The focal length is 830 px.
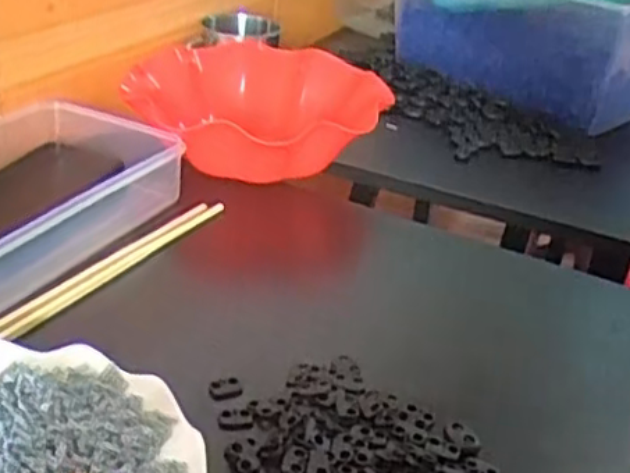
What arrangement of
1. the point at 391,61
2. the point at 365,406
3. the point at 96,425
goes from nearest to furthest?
1. the point at 96,425
2. the point at 365,406
3. the point at 391,61

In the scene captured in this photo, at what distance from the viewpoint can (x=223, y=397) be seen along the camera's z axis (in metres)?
0.46

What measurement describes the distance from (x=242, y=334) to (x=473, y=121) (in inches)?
17.28

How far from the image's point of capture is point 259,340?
523 millimetres

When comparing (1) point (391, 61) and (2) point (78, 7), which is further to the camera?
(1) point (391, 61)

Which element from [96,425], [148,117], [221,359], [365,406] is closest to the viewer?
[96,425]

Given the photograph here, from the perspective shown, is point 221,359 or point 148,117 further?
point 148,117

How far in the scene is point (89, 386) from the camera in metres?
0.41

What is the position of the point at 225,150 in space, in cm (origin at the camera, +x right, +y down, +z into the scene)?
(-7.3, -7.0, 67.3)

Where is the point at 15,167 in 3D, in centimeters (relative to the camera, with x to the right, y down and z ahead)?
(-25.2, -5.8, 68.6)

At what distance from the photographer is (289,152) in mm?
674

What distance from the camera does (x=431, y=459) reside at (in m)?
0.42

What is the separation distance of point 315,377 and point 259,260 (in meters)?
0.26

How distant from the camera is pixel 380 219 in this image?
2.224 ft

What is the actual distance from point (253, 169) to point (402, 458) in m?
0.33

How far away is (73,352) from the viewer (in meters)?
0.43

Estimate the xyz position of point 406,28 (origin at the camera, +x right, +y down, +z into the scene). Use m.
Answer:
(0.113, -0.257, 1.030)

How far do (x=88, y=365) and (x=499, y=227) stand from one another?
408mm

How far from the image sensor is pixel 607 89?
861 millimetres

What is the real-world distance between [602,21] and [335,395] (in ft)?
1.64

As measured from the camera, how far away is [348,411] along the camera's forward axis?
44.0cm

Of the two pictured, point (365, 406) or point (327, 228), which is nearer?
point (365, 406)

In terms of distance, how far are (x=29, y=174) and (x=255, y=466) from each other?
1.267 ft
